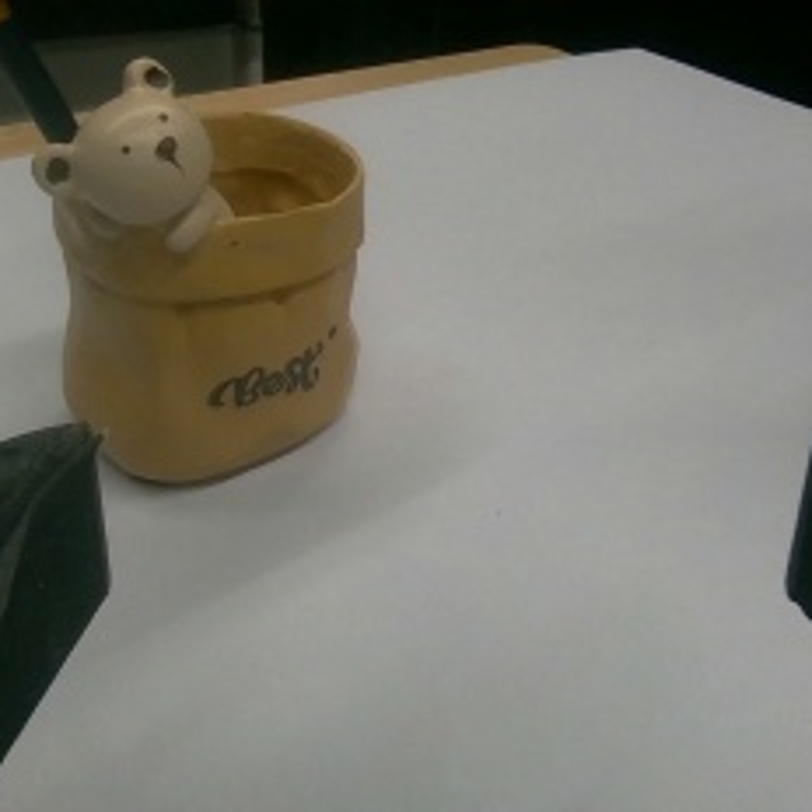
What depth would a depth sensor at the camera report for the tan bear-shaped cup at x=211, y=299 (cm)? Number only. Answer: 17.5
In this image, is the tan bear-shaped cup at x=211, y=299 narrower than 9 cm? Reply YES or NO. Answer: YES
